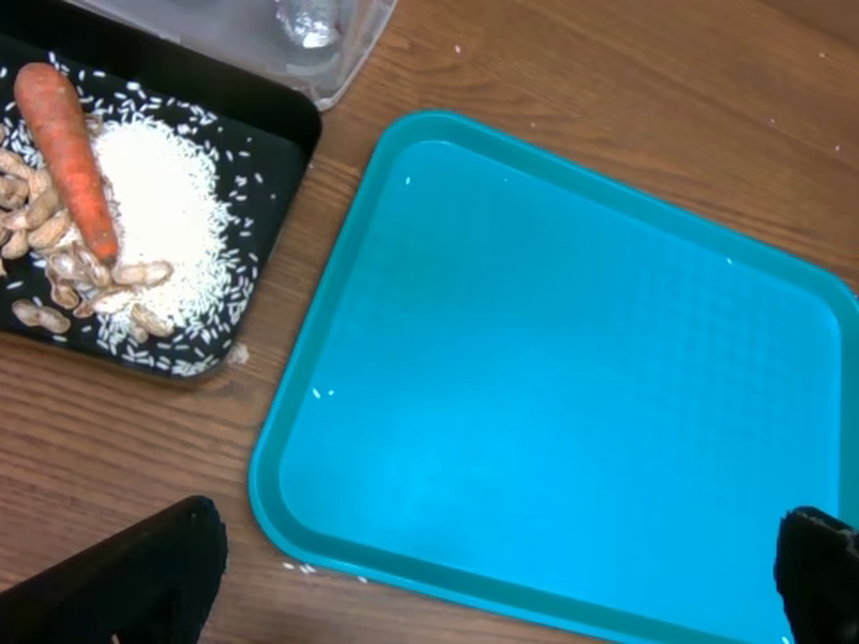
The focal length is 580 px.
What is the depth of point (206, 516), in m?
0.091
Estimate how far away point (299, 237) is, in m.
0.365
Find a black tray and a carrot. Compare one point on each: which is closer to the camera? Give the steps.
Black tray: pixel (269, 126), depth ≈ 37.3 cm
Carrot: pixel (45, 95), depth ≈ 31.5 cm
Depths: 31.5 < 37.3
Closer: carrot
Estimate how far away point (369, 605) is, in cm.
31.5
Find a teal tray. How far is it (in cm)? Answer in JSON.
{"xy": [569, 405], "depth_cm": 38.5}
